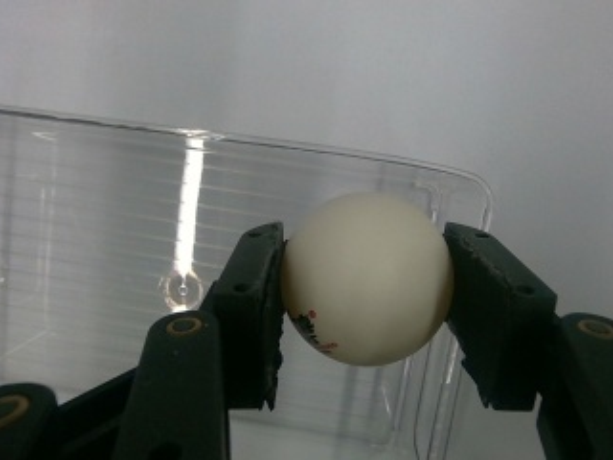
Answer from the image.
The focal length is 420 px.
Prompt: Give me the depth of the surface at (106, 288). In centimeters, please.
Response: The camera is 24.1 cm from the surface at (106, 288).

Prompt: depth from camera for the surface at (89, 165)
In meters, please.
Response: The depth is 0.231 m.

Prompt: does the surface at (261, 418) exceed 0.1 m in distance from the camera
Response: yes

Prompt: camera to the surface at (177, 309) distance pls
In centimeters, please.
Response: About 23.9 cm.

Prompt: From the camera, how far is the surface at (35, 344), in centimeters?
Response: Roughly 25.2 cm from the viewpoint.

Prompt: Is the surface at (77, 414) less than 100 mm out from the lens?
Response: yes

